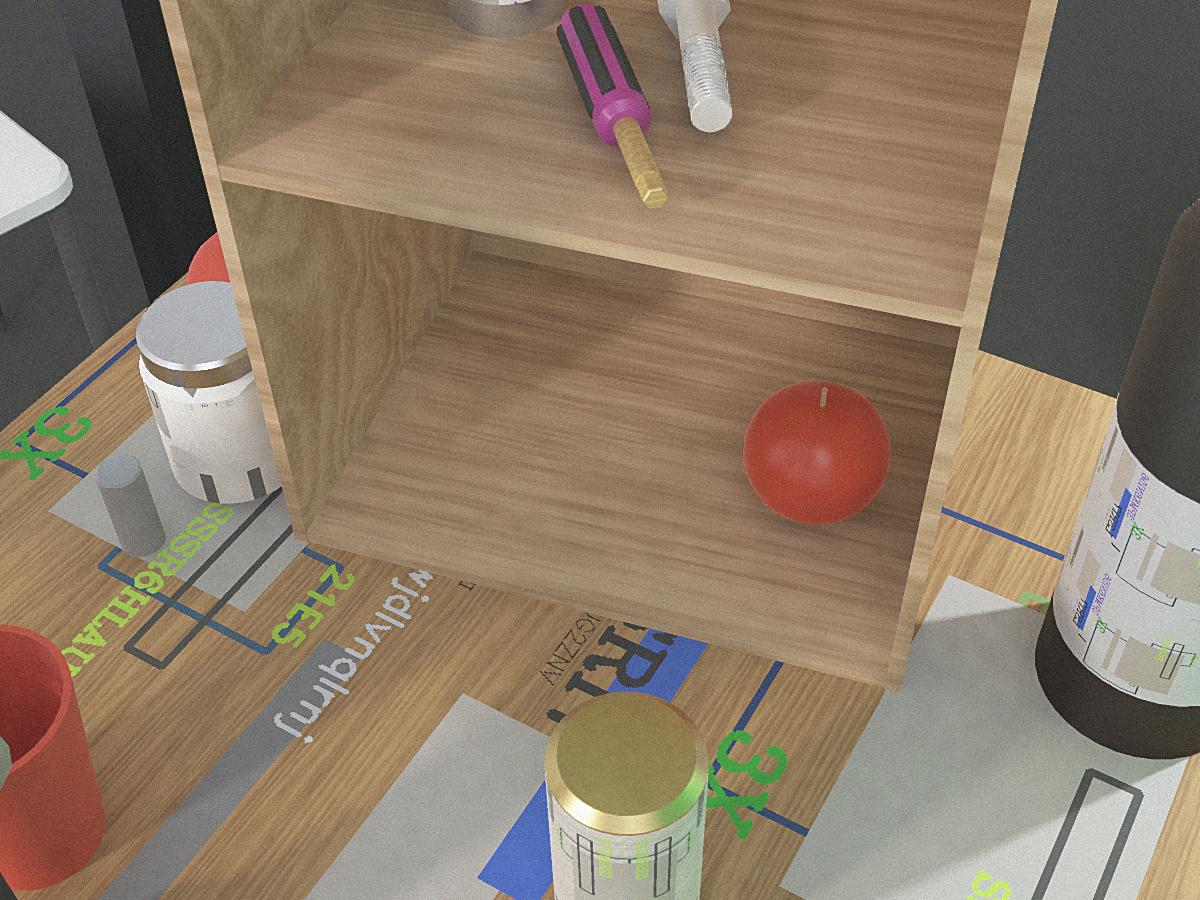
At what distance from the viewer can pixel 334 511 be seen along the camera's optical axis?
729 mm

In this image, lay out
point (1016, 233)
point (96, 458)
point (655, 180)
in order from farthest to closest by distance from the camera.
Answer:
1. point (1016, 233)
2. point (96, 458)
3. point (655, 180)

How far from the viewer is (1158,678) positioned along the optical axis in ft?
1.963

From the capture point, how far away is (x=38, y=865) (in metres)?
0.589

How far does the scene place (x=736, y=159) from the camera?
0.563 metres

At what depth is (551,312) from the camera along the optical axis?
0.824m

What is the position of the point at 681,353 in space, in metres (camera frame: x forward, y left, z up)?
(0.801, -0.043, 0.051)

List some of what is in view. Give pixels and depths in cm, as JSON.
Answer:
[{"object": "screwdriver", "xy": [611, 93], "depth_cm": 55.6}, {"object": "bolt", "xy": [701, 58], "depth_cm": 57.3}]

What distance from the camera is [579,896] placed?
1.690 feet

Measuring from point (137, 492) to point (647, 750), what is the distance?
313 mm

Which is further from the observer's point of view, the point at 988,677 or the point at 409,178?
the point at 988,677

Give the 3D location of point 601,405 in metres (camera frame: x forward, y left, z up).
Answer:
(0.775, -0.001, 0.023)

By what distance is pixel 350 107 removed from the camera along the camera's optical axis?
58.9cm

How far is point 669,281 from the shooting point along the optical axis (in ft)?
2.725

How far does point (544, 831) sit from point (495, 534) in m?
0.154

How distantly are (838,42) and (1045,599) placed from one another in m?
0.269

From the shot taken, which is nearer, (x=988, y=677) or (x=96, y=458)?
(x=988, y=677)

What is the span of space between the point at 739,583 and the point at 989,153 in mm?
231
